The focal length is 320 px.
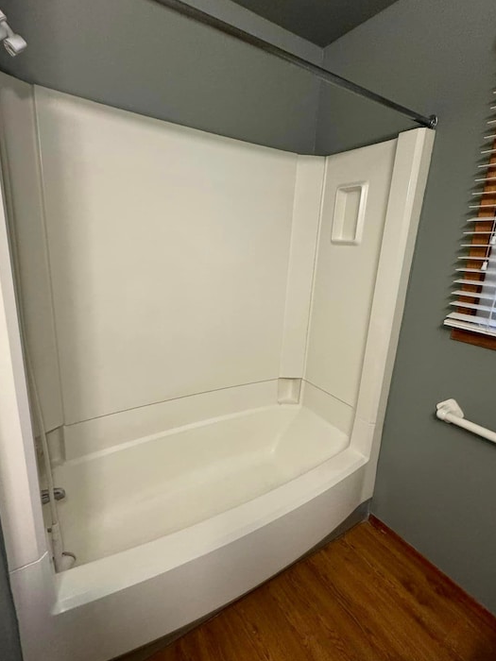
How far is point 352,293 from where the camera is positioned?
165 centimetres

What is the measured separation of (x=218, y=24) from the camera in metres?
0.80

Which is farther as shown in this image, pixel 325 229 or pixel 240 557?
pixel 325 229

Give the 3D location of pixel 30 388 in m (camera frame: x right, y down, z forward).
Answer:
(-0.71, 0.19, 1.09)

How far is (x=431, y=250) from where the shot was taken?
4.41 feet

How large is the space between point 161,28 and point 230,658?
93.9 inches

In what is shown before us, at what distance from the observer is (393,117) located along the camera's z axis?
1.44 meters

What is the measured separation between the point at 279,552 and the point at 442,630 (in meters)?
0.69

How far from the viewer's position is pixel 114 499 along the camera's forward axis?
5.05 ft

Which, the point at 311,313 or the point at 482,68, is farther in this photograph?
the point at 311,313

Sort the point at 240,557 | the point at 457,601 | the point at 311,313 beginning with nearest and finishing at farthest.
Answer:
the point at 240,557, the point at 457,601, the point at 311,313

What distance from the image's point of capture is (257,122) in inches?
65.7

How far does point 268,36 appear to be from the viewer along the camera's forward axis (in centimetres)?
158

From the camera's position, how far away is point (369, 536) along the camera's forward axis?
5.35ft

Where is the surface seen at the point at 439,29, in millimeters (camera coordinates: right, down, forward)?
(754, -1182, 1237)

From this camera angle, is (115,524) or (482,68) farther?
(115,524)

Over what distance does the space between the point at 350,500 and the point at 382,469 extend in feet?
0.76

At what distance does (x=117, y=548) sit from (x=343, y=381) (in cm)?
127

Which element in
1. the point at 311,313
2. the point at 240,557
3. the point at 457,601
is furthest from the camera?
the point at 311,313

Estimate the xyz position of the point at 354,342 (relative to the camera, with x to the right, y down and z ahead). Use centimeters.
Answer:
(55, 6, 165)

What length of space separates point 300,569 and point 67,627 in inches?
37.7

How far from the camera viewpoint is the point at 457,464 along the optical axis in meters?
1.32

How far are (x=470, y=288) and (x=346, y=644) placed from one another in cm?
140
